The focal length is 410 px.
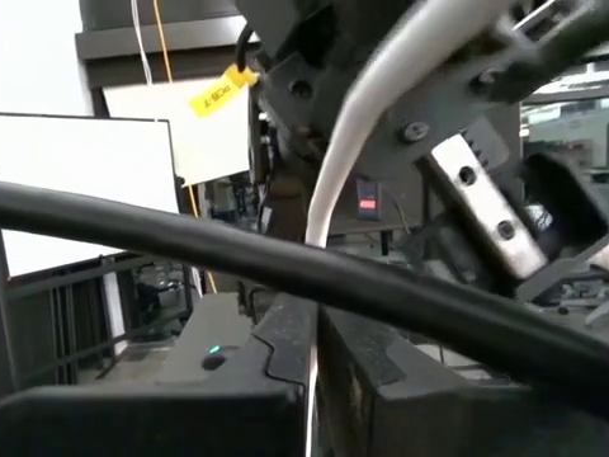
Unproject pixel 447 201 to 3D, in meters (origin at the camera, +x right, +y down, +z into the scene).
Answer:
(0.048, -0.009, 0.142)

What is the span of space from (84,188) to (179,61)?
1258mm

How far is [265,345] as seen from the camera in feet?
0.23

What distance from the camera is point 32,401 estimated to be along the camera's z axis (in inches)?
1.29

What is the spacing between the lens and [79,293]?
256.0cm

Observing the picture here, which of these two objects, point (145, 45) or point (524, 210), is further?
point (145, 45)

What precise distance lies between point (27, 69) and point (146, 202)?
1159 mm

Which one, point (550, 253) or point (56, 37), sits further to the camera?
point (56, 37)

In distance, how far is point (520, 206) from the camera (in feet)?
0.45

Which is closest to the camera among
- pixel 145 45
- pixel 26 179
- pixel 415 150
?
pixel 415 150

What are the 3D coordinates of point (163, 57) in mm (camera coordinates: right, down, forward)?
(-1059, -1277, 2981)

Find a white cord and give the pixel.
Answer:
(324,210)

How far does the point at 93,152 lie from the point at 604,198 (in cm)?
273.1

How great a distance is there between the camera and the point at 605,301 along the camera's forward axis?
124.38 inches

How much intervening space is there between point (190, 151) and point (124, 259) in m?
0.97

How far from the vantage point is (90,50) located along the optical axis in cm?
286.5

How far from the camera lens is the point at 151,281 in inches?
134.43

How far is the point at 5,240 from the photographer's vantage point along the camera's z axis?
205.7 centimetres
